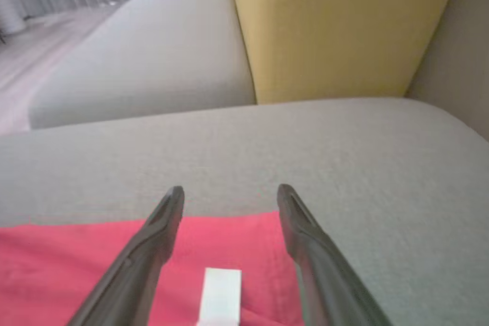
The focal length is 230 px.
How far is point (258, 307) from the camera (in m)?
0.157
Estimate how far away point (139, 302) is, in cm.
6.3
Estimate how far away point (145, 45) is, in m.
0.615
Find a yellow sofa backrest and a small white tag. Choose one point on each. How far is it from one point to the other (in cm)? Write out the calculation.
Yellow sofa backrest: pixel (337, 36), depth ≈ 38.1 cm
Small white tag: pixel (221, 294), depth ≈ 16.0 cm
Offset across the image ≈ 36.1 cm
Depth offset = 38.1 − 16.0 = 22.1 cm
Total distance = √(offset across the image² + depth offset²) = √(36.1² + 22.1²) = 42.3 cm
